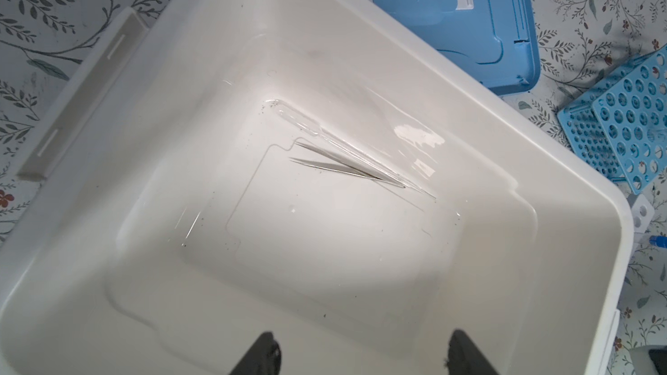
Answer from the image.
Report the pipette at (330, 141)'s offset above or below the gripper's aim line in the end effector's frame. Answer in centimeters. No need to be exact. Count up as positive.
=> -3
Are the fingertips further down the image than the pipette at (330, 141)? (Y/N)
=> Y
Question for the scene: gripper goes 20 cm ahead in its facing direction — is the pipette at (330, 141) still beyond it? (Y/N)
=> Y
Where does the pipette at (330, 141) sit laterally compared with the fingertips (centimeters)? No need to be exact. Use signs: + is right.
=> -3
